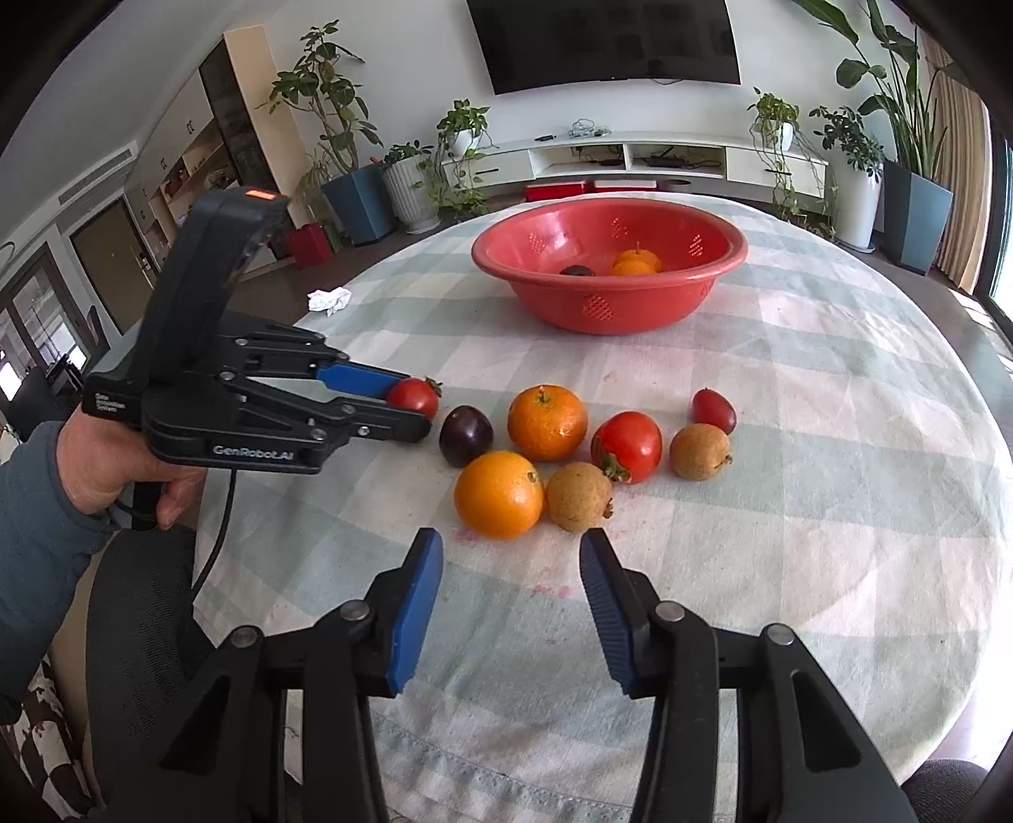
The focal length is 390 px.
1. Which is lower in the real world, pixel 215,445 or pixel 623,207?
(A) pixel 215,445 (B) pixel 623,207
(B)
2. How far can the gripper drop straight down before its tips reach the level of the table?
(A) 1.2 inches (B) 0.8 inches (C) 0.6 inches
(A)
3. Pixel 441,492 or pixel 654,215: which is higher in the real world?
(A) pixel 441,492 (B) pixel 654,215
(B)
